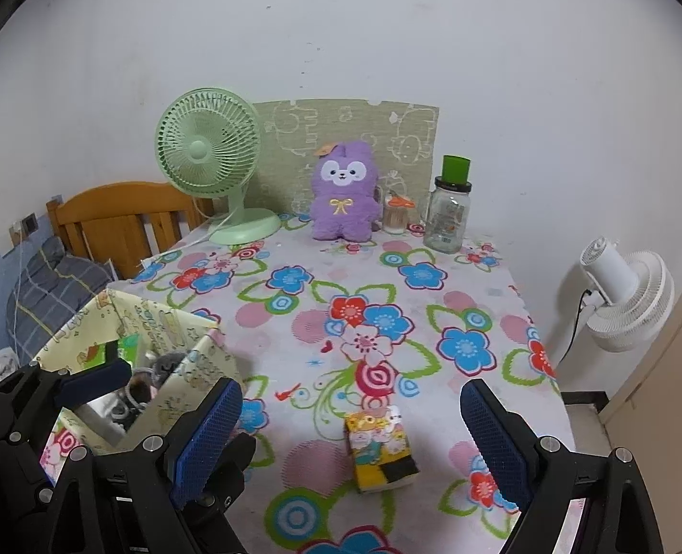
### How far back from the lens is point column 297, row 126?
61.2 cm.

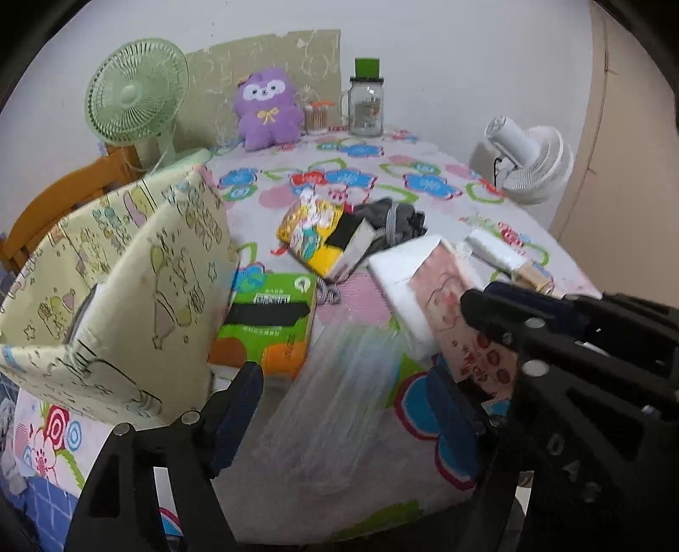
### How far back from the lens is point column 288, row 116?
42.8 cm.

